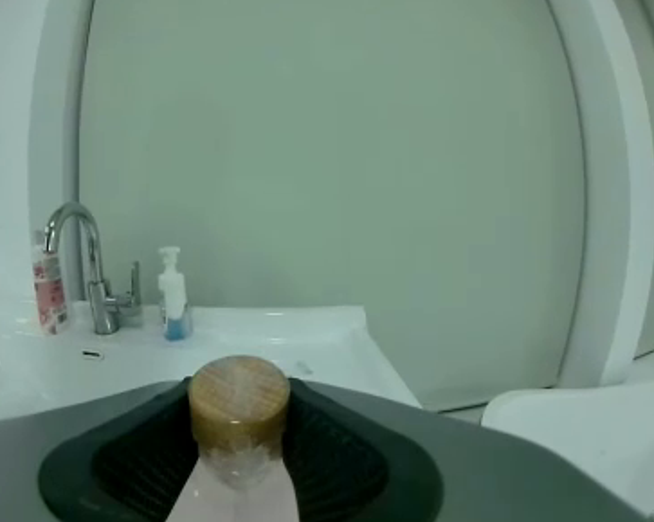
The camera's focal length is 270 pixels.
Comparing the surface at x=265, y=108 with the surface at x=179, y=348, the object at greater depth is the surface at x=265, y=108.
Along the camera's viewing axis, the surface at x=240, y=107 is 57.5 centimetres out.
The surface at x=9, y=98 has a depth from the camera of 31.2 centimetres.
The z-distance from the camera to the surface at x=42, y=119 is 38.0 centimetres.
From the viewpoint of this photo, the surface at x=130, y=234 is 57.3 centimetres away.
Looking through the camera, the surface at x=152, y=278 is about 59.7 centimetres away.
